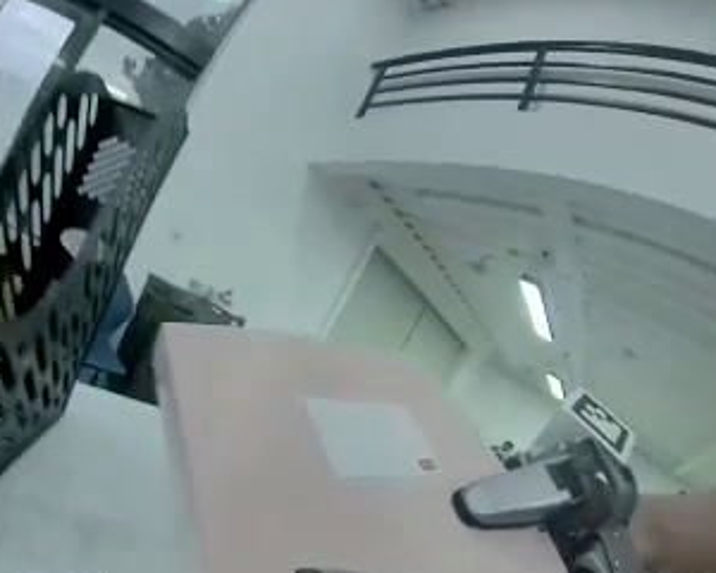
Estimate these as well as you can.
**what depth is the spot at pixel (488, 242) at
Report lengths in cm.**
about 383 cm

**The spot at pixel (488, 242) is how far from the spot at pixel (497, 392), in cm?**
about 382 cm

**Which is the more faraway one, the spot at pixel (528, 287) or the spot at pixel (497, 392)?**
the spot at pixel (497, 392)

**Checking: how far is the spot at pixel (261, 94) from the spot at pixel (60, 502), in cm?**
about 341 cm

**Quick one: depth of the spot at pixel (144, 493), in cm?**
about 23 cm

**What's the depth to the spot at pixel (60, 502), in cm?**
about 16 cm

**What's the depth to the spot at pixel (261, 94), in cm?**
about 302 cm

